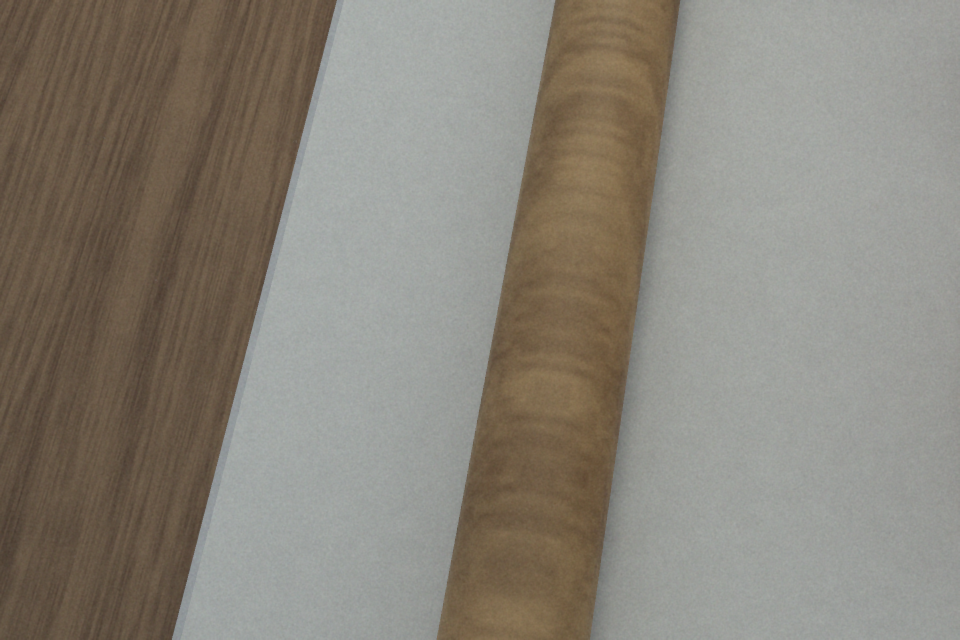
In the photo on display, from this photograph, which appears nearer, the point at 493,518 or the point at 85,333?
the point at 493,518

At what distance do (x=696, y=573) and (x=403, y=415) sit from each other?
6.1 centimetres

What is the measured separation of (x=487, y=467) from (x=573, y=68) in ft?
0.270

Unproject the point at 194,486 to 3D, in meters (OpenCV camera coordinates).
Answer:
(-0.218, 0.127, 1.241)

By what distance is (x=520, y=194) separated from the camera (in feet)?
1.007

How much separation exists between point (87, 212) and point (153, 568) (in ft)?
1.052

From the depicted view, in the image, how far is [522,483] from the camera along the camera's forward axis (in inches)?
10.58

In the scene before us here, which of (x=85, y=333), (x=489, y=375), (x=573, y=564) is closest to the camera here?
(x=573, y=564)

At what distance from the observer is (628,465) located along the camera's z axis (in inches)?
11.71

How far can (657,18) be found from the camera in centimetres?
31.7

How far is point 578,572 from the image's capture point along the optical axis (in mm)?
266

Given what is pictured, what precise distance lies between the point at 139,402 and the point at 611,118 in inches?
40.15

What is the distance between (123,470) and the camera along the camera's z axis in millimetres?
1248

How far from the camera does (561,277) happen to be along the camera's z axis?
0.287 m

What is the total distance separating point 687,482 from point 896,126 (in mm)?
91

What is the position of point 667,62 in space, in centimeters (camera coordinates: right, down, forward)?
(3.7, -5.0, 31.8)

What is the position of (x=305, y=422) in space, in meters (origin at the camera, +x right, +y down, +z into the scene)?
(-0.032, 0.019, 0.302)

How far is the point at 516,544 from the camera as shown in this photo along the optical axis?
0.264 m

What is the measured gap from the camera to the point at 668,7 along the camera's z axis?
1.053ft

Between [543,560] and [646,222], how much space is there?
73 millimetres

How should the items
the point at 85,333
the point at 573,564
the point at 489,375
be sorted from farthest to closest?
the point at 85,333 > the point at 489,375 > the point at 573,564

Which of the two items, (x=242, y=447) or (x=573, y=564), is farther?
(x=242, y=447)
